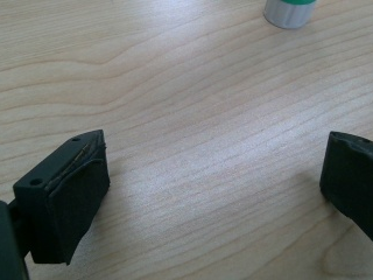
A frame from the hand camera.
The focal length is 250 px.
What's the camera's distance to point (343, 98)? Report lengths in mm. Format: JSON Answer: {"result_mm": 117}
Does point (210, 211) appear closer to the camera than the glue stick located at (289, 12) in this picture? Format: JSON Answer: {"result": true}
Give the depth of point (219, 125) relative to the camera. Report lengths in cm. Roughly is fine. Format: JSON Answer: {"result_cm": 11}
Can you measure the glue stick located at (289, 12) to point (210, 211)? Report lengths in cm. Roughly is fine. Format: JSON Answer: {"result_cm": 11}
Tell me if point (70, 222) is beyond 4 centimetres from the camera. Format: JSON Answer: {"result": true}
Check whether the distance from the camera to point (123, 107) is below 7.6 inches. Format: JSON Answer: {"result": true}
